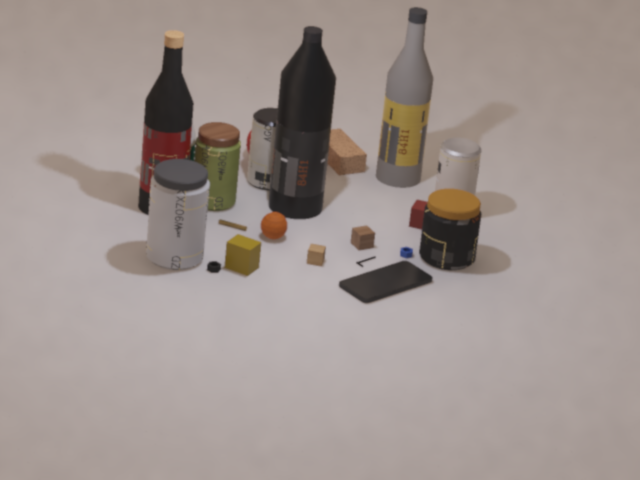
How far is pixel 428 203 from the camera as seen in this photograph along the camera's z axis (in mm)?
3920

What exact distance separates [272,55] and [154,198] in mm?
856

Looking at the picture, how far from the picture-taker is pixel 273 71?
4547 mm

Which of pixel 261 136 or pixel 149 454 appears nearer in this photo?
pixel 149 454

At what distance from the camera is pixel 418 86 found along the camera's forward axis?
13.438 feet

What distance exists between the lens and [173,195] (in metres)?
3.792

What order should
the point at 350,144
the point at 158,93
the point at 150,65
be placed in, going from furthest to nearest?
the point at 150,65
the point at 350,144
the point at 158,93

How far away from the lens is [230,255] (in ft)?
12.674

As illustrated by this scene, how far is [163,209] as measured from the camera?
3.809m

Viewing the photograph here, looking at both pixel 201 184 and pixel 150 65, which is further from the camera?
pixel 150 65

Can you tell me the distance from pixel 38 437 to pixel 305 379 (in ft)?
1.365

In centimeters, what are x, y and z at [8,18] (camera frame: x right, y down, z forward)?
(-57.2, -40.7, 464.5)

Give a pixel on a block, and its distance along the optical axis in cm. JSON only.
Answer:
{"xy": [316, 255], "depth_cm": 390.4}

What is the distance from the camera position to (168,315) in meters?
3.732

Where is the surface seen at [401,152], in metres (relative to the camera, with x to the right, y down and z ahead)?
(0.134, -0.144, 4.149)

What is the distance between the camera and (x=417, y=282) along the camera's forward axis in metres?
3.878

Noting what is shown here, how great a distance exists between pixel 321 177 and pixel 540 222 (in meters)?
0.374

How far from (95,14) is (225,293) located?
1.059 m
